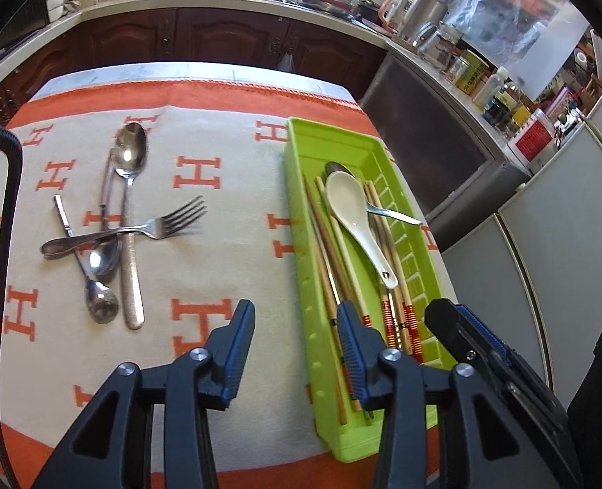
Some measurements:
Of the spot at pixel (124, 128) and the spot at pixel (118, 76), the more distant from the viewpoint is the spot at pixel (118, 76).
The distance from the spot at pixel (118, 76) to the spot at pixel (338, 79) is seventy-eight centimetres.
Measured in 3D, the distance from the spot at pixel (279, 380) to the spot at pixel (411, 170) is seventy centimetres.
